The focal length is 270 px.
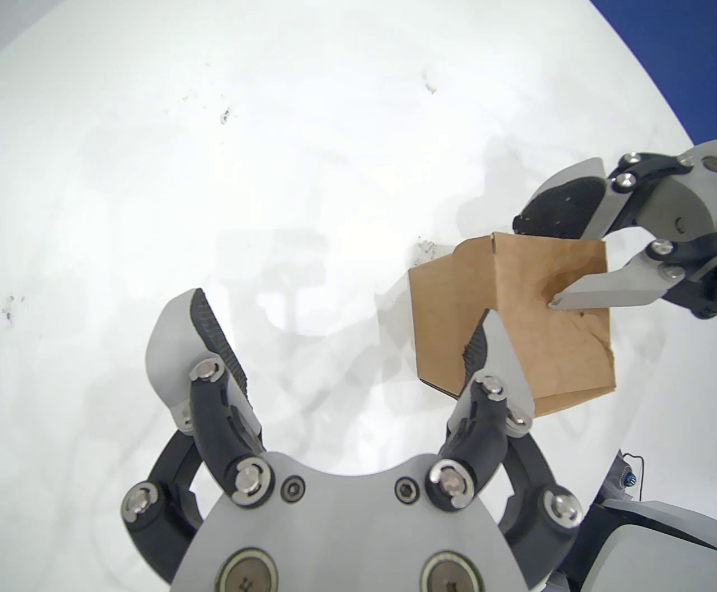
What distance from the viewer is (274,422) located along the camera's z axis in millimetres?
167

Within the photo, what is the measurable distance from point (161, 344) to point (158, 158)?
14.6cm

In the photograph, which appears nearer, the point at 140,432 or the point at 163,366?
the point at 163,366

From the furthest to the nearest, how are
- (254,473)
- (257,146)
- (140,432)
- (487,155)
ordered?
(487,155), (257,146), (140,432), (254,473)

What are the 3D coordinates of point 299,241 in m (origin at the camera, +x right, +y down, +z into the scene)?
(-0.032, -0.040, 0.177)

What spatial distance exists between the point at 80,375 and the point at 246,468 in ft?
0.508

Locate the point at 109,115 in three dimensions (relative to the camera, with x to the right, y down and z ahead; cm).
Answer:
(-14.8, -11.5, 15.2)

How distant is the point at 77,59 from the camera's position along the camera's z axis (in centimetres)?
14.7

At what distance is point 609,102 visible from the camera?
0.264 meters

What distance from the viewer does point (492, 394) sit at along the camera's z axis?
78 millimetres

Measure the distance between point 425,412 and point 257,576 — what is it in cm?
16.7

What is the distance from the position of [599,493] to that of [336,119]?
99.5 cm

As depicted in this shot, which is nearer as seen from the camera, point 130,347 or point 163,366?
point 163,366

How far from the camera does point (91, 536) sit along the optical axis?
0.450 feet

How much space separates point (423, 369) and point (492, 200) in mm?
150

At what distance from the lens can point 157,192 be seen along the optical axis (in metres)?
0.157

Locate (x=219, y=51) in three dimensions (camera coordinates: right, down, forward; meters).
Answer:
(-0.088, -0.170, 0.170)

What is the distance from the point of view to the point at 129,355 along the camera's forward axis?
0.149 metres

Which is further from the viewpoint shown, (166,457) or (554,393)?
(554,393)

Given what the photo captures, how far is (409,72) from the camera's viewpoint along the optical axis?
0.670 ft

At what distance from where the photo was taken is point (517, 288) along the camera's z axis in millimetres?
124

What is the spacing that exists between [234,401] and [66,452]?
14.9 centimetres

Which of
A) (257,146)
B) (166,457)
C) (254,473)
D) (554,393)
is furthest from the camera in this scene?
(257,146)
